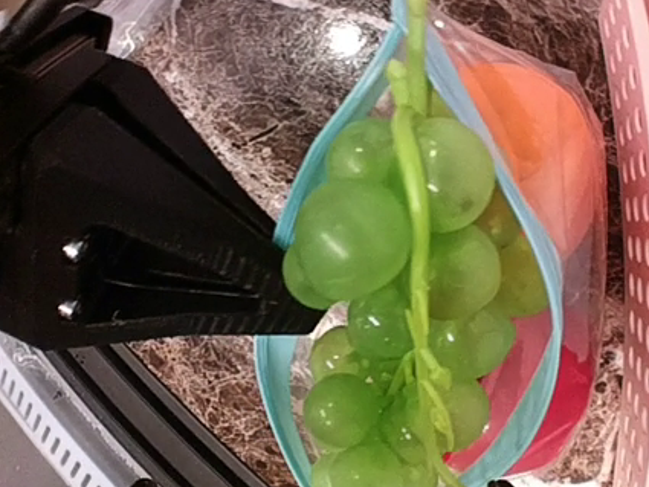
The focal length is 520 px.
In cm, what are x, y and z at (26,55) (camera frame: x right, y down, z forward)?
(-7.1, -4.5, 10.5)

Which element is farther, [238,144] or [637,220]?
[238,144]

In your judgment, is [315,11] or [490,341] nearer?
[490,341]

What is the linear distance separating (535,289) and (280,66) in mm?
172

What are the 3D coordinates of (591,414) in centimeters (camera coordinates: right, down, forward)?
(12.1, 7.7, 20.7)

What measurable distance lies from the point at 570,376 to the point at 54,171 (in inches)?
6.09

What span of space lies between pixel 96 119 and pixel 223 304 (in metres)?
0.055

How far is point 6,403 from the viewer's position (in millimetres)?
323

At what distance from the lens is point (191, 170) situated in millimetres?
116

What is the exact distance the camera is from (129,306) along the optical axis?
0.126 meters

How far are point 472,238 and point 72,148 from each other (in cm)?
8.4

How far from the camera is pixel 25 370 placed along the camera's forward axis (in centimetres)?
31.3

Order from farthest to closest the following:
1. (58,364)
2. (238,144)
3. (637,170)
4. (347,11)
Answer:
1. (58,364)
2. (238,144)
3. (347,11)
4. (637,170)

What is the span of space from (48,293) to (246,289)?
0.162 feet

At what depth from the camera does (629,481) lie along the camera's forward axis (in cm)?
16.2

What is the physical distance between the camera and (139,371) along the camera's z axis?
282 millimetres

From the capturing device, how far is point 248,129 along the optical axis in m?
0.253

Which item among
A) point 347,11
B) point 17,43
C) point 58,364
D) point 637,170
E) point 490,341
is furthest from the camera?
point 58,364

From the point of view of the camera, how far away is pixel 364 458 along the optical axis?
0.406 ft

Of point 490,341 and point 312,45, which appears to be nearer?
point 490,341

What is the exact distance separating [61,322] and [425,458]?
97 mm

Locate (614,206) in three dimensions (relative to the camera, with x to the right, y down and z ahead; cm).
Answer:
(12.4, -1.6, 20.1)

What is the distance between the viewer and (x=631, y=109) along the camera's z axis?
0.518ft
